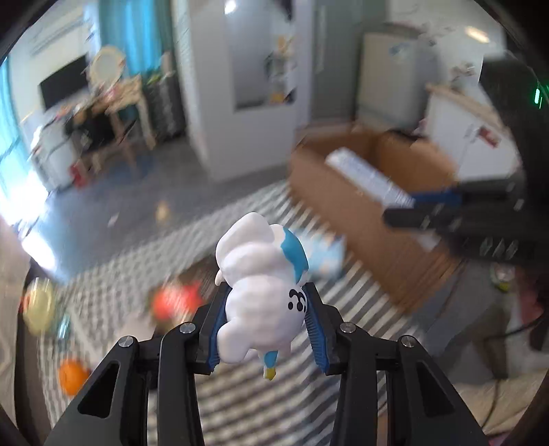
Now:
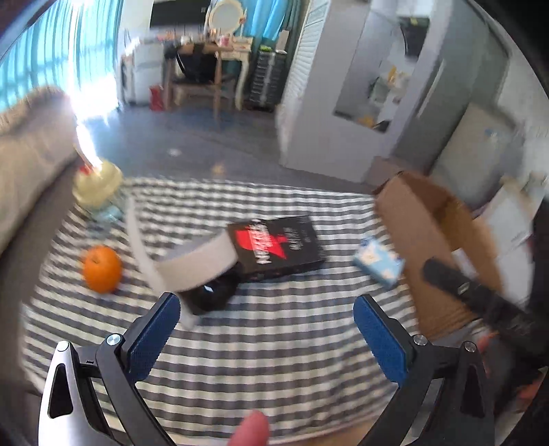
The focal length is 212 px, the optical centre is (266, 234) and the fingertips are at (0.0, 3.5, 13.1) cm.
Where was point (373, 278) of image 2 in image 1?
[314, 276]
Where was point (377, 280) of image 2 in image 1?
[319, 276]
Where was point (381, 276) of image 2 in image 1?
[322, 270]
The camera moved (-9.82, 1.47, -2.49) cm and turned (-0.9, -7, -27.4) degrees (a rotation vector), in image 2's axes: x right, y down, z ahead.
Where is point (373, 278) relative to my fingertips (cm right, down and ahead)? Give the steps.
Match in image 1: (314, 276)
Lens distortion: too large to triangulate
Depth ≈ 28.0 cm
Right of the camera ≈ 15.9 cm
Down from the camera ≈ 6.5 cm
Offset = (right, down, depth) − fingertips = (15.9, 6.5, 28.0) − (0.0, 3.5, 13.1) = (15.9, 3.0, 14.9) cm
Between the fingers? no
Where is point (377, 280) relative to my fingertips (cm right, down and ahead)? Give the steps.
Match in image 1: (319, 276)
Lens distortion: too large to triangulate
Depth ≈ 27.6 cm
Right of the camera ≈ 16.3 cm
Down from the camera ≈ 6.7 cm
Offset = (right, down, depth) − fingertips = (16.3, 6.7, 27.6) − (0.0, 3.5, 13.1) = (16.3, 3.2, 14.5) cm
Between the fingers? no
